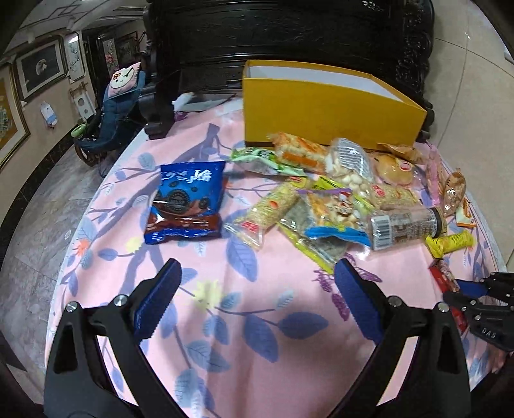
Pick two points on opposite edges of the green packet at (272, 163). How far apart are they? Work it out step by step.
Real size ≈ 10.6 cm
Edges: (231, 153), (304, 171)
Size in pixels = √((304 − 231)² + (171 − 153)²) = 75 px
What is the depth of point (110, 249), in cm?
19.0
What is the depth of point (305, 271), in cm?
18.3
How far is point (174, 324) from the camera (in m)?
0.146
